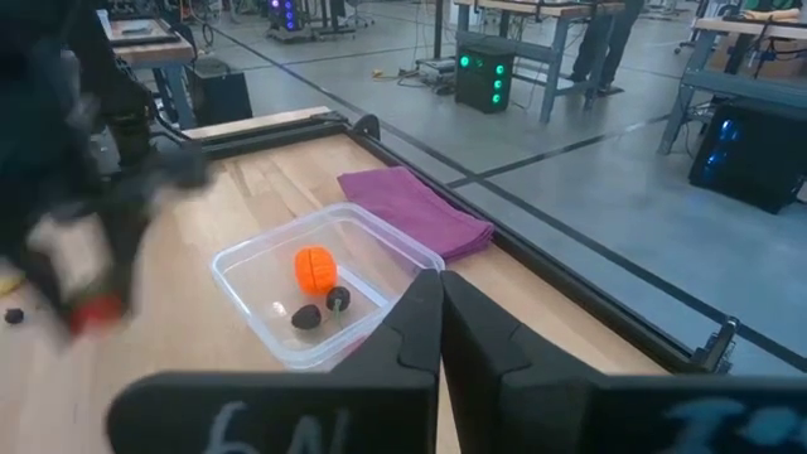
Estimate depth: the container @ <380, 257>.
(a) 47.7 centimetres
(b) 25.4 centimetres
a

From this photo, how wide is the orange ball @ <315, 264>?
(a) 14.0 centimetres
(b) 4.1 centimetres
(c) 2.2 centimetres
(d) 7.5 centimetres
b

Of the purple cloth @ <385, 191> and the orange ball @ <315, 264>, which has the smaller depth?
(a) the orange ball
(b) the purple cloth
a

